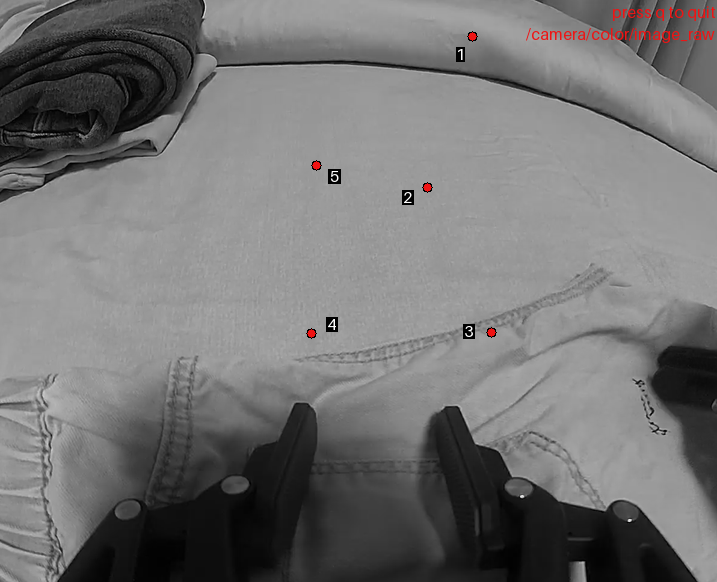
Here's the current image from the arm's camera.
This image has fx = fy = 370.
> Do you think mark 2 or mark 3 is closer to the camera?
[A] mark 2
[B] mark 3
[B] mark 3
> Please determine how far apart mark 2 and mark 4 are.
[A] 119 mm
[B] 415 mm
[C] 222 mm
[A] 119 mm
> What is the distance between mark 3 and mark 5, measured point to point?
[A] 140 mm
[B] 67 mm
[A] 140 mm
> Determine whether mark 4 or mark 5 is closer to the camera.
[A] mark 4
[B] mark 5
[A] mark 4
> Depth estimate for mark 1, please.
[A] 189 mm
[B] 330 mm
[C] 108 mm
[B] 330 mm
